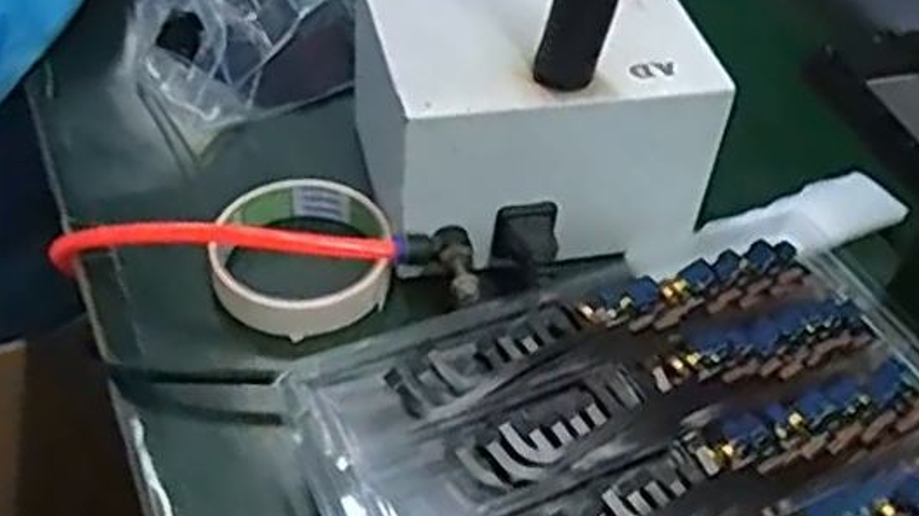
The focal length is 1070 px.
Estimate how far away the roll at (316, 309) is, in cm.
51.2
